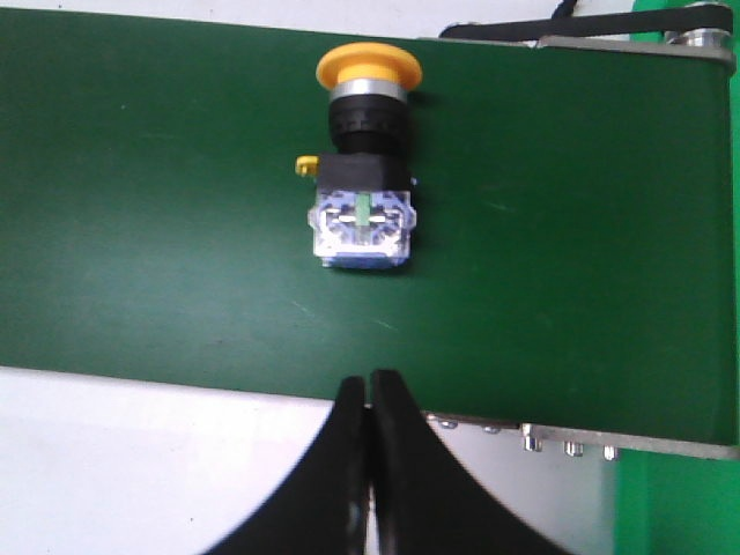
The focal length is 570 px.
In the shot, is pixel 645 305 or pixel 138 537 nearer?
pixel 645 305

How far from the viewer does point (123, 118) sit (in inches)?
9.20

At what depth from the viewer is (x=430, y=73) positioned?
23.4 centimetres

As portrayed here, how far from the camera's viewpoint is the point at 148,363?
213 millimetres

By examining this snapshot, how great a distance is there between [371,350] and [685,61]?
0.171 m

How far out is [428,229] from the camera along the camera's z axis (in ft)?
0.724

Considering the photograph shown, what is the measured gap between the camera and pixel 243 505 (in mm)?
265

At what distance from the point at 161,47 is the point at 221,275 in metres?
0.102

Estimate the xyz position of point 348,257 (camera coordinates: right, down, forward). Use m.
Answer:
(-0.006, -0.002, 0.205)

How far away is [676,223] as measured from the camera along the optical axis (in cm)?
21.9

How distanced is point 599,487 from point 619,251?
0.385 feet

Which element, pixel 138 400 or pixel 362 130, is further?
pixel 138 400

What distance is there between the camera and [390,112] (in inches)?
8.08

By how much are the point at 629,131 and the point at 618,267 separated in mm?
56

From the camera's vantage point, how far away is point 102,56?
0.787ft

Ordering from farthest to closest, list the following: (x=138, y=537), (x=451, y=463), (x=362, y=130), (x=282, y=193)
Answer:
(x=138, y=537) > (x=282, y=193) > (x=362, y=130) > (x=451, y=463)

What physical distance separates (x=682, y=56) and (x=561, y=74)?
49 millimetres

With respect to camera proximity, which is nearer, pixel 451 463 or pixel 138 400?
pixel 451 463

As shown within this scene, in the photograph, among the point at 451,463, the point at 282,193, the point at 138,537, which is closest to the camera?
the point at 451,463

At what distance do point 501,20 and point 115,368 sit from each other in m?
0.256

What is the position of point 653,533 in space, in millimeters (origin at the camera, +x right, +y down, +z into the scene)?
(118, 111, 237)

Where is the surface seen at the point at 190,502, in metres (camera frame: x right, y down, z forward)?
(-0.082, 0.110, 0.266)

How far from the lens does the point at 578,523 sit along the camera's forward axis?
10.26 inches
